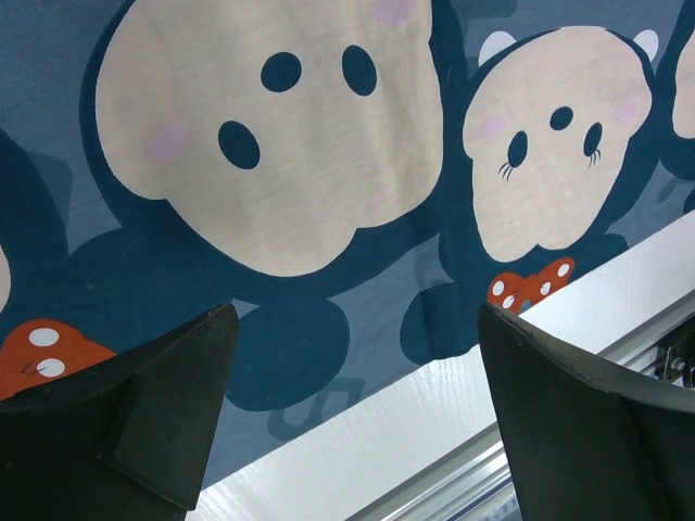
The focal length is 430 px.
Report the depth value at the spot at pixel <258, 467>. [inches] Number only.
10.0
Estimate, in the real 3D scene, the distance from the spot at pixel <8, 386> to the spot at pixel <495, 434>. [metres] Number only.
0.340
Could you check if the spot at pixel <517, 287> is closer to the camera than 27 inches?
Yep
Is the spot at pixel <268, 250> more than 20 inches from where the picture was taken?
Nope
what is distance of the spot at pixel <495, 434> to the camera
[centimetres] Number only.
36.2
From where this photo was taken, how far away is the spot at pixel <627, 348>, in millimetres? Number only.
394
